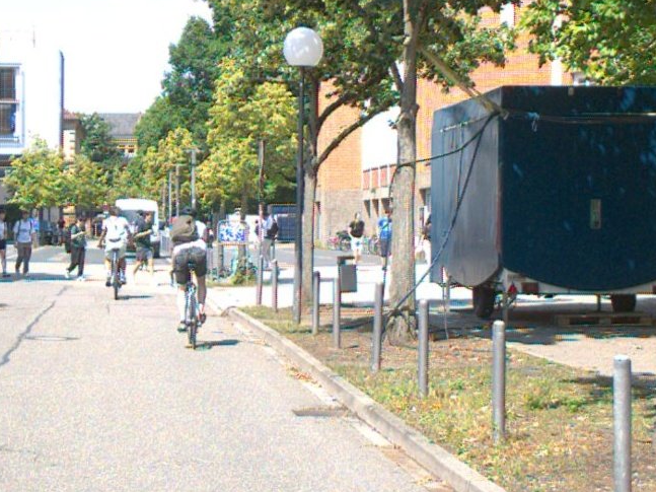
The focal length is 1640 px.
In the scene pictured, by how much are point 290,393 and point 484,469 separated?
211 inches

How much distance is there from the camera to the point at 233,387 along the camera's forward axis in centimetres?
1557

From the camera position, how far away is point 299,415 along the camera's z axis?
1340 cm

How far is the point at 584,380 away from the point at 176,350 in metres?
6.83

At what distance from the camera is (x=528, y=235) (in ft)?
70.8

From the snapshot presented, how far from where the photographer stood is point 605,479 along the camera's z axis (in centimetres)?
950

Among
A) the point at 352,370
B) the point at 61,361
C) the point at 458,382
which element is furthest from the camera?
the point at 61,361

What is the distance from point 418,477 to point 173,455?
1745 mm

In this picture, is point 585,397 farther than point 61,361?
No

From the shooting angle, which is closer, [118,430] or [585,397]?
[118,430]

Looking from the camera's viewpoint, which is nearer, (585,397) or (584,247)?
(585,397)

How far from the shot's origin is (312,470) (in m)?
10.3

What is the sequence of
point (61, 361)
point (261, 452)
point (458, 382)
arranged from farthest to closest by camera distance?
point (61, 361) > point (458, 382) > point (261, 452)

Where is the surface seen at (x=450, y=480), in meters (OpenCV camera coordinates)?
(0.73, 1.35, 10.03)

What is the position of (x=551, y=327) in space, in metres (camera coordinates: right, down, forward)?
(2.84, 0.99, 21.43)

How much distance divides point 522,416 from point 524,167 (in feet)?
31.8

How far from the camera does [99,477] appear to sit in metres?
9.78

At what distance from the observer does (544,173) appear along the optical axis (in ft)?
71.0

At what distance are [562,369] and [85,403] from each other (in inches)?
172

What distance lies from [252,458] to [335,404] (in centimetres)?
352

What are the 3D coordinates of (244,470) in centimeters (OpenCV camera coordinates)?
(-52, 133, 1024)

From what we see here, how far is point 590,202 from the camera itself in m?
21.7

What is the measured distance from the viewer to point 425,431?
1158 centimetres
